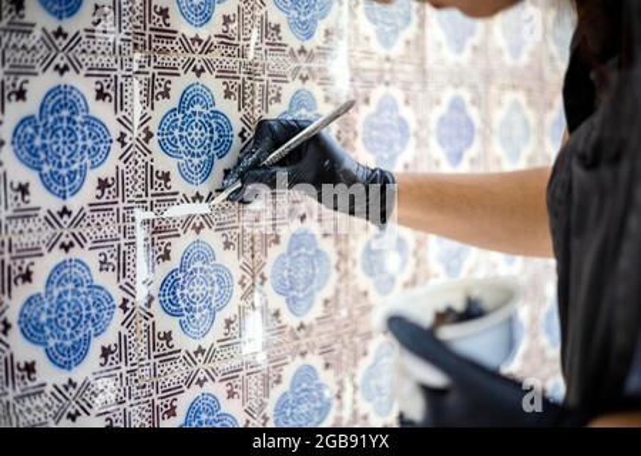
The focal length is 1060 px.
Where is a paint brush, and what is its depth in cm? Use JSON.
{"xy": [292, 144], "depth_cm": 95.2}
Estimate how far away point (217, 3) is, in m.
0.94
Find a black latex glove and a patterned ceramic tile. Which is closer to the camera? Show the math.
Black latex glove: pixel (473, 389), depth ≈ 84.8 cm
Patterned ceramic tile: pixel (195, 292), depth ≈ 95.5 cm
Compare the depths: 84.8 < 95.5
Answer: black latex glove
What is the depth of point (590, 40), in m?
0.98
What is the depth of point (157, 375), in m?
0.93
